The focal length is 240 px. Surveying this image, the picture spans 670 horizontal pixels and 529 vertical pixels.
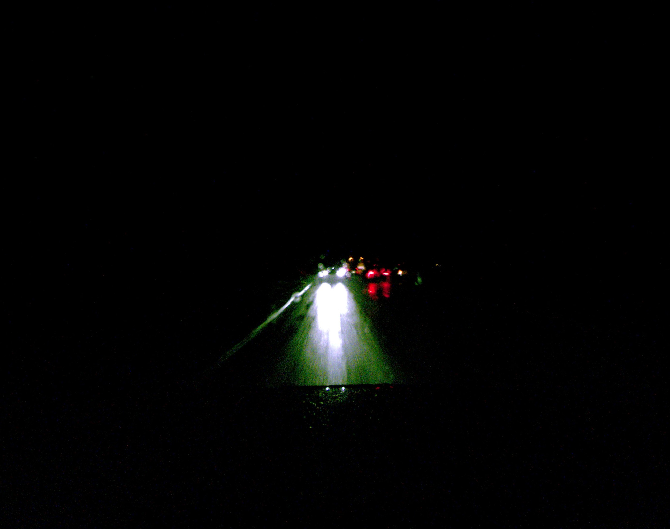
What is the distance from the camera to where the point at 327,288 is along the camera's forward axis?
16814 millimetres

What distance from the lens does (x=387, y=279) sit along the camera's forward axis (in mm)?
19290

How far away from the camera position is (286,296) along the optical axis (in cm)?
1200

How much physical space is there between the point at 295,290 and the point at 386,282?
32.7 feet

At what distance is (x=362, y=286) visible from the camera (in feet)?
59.7

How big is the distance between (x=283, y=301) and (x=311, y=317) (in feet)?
9.51

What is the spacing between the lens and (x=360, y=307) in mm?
9260

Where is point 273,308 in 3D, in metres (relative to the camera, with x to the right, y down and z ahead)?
(-2.30, 1.50, 8.65)

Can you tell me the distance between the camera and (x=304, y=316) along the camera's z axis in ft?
25.5

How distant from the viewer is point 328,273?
23.5 meters

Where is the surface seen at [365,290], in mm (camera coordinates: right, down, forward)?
(1890, 1502, 15229)

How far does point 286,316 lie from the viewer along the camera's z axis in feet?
25.5

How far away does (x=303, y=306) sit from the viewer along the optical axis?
9827mm

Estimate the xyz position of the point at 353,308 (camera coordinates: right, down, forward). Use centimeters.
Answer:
(68, 159, 908)
